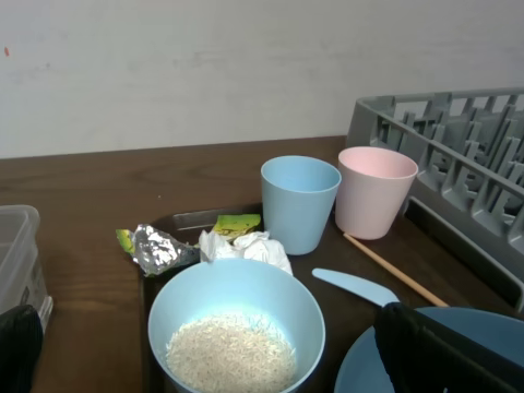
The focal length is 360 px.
Between saying the foil is on the photo's right and saying it is on the photo's left, which is accurate, the second or the first?
the second

Looking from the bottom of the picture upward, is the blue cup at 300,179 seen earlier than the foil?
no

From the camera's view, which way would the blue cup at 300,179 have to be slid to move it away from the gripper, right or left?
right

Counting pixel rows from the top of the image, which of the foil or the blue cup at 300,179 has the lower row index?
the blue cup

In the camera view, does sliding the pink cup at 388,186 toward the foil mean moving it right or left?
left

Suppose someone at the camera is told the blue cup at 300,179 is leftward of the pink cup at 388,186. Were they told the truth?
yes

